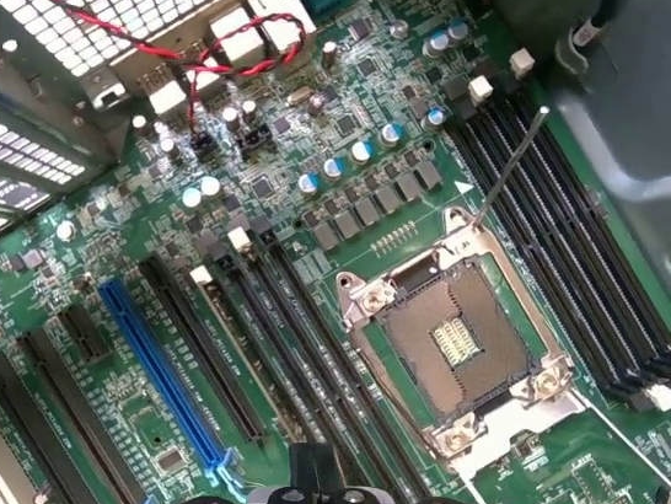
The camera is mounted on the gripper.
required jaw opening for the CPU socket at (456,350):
8 cm
